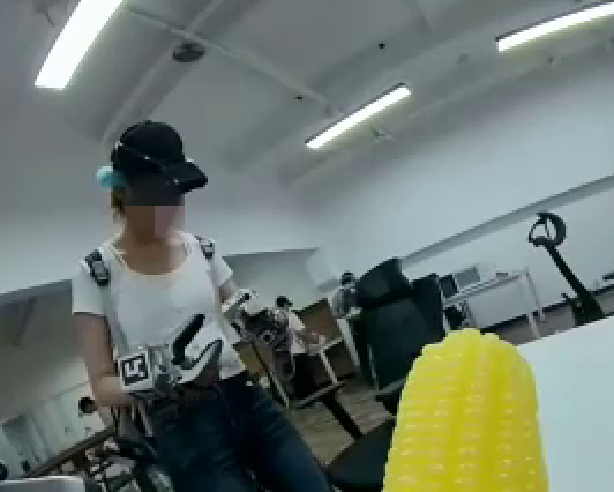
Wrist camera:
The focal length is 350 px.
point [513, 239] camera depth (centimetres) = 409.2
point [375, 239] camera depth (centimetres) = 532.8
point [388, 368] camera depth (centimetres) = 135.3
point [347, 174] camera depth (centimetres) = 558.8
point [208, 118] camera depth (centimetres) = 421.0
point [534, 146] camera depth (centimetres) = 391.9
